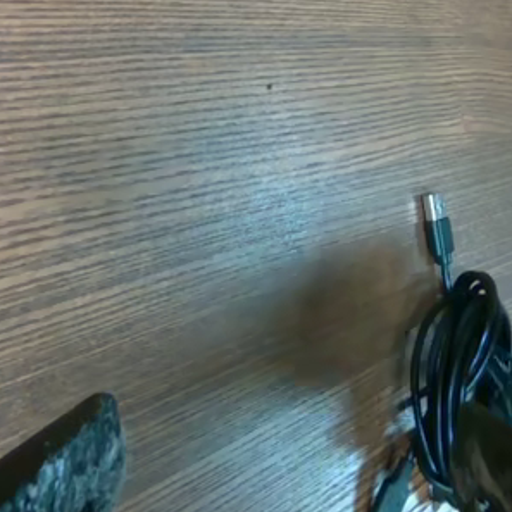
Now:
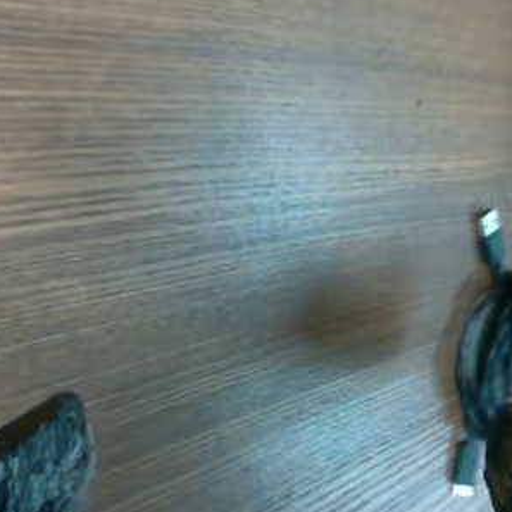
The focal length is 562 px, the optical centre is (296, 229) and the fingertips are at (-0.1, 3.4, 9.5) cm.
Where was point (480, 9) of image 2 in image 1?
out of view
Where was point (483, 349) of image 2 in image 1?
[438, 368]
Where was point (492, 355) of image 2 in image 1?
[446, 379]
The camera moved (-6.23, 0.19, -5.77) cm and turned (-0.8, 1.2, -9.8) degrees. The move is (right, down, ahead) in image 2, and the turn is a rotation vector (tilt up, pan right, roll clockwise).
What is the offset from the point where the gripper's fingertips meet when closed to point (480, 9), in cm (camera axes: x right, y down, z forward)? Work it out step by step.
Match in image 1: out of view, so can't triangulate
Depth ≈ 29.1 cm
Right of the camera = (x − centre x) × depth / focal length = (480 − 296) × 29.1 / 562 = 9.5 cm
Down from the camera = (y − centre y) × depth / focal length = (9 − 229) × 29.1 / 562 = -11.4 cm
From the fingertips = (right, down, depth) − fingertips = (9.5, -11.4, 29.1) − (-0.1, 3.4, 9.5) = (9.6, -14.8, 19.6) cm
Between the fingers? no
